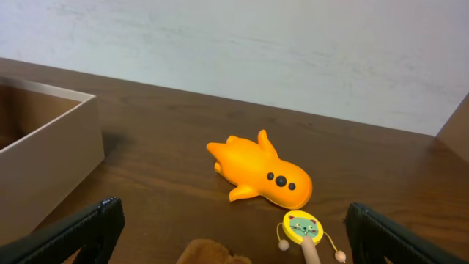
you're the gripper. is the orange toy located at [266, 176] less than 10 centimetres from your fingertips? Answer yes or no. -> No
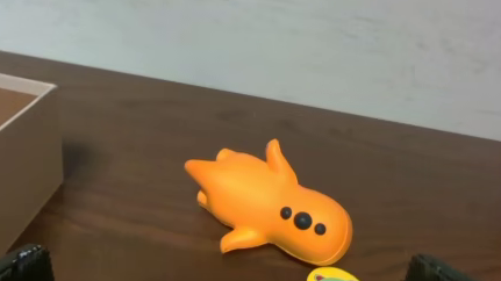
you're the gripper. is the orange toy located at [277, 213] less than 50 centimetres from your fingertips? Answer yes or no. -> Yes
